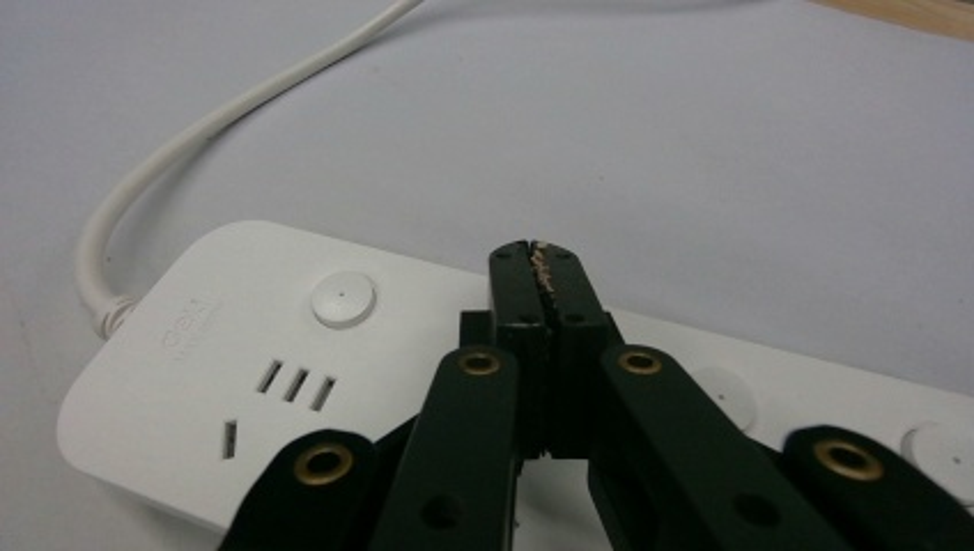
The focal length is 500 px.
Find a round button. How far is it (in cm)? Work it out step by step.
Position in the image: (343, 299)
Edges: (311, 299), (375, 299)
Span in the image = 375 - 311 = 64 px
Actual span ≈ 1.5 cm
Distance from the camera = focal length * actual span / span in the image = 500 * 1.5 / 64 = 11.7 cm
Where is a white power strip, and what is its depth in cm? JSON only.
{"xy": [230, 368], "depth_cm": 10.7}
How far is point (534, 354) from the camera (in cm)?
7.7
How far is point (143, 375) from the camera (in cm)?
10.6
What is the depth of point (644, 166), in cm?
19.3
